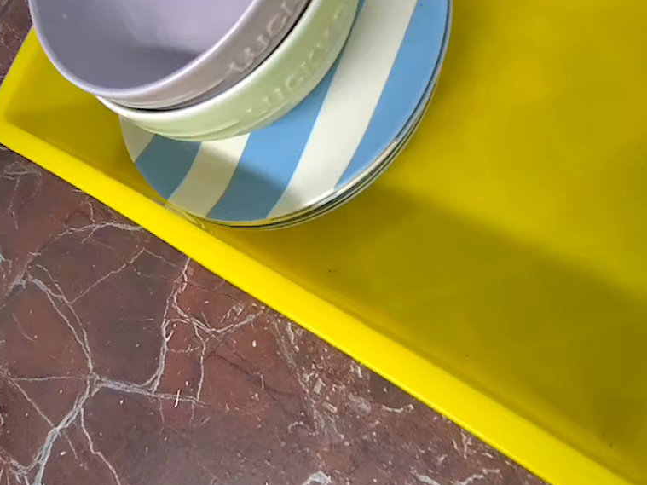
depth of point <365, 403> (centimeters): 30.8
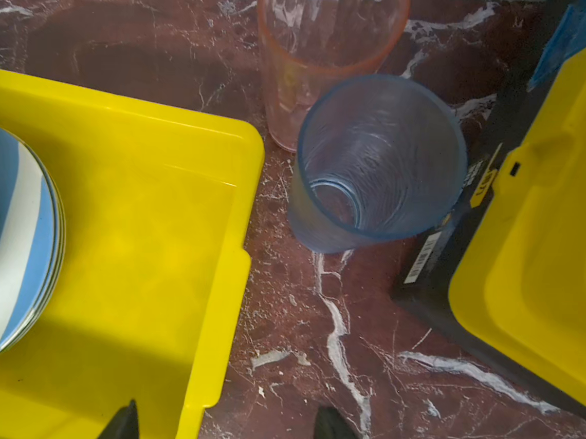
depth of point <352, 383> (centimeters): 30.1
